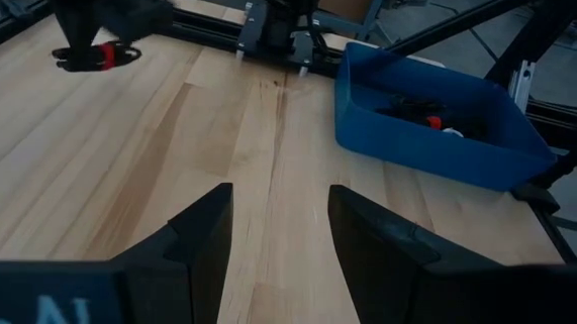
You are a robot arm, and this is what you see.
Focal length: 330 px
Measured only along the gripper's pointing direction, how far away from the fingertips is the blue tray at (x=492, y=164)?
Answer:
Roughly 263 mm.
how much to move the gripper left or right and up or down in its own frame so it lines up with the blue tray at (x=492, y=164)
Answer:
274 mm to the right, 99 mm down.
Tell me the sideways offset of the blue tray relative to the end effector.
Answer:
274 mm to the right.
